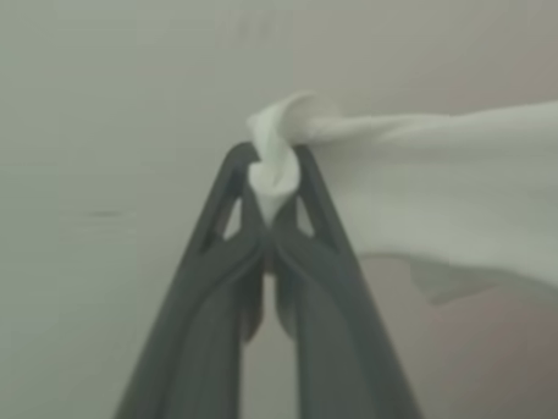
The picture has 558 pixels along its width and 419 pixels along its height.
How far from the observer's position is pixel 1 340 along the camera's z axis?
0.425 meters

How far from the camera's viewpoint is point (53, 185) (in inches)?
14.18

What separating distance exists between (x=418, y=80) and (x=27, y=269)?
270 mm

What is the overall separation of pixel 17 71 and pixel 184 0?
10.3cm

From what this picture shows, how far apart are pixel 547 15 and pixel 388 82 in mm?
92

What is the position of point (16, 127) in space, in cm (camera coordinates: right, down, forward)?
(-15.1, -4.7, 34.2)

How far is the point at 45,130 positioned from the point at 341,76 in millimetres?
171

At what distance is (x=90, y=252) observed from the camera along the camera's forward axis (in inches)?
15.14

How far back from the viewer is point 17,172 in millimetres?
356

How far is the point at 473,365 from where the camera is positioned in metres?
0.487

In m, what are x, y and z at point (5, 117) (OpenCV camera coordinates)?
(-0.156, -0.052, 0.339)

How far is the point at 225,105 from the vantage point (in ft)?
1.097

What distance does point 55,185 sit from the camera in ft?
1.182

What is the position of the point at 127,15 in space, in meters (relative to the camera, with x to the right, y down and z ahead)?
(-0.081, -0.103, 0.309)

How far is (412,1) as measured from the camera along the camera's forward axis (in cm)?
30.5

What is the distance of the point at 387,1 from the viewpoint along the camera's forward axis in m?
0.305
